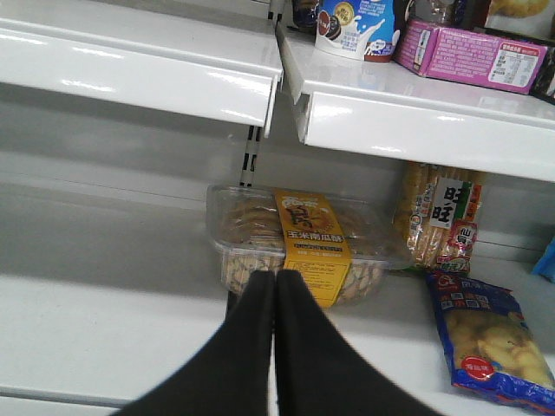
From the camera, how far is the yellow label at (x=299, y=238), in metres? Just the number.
0.477

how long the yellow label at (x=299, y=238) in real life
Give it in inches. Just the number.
6.0

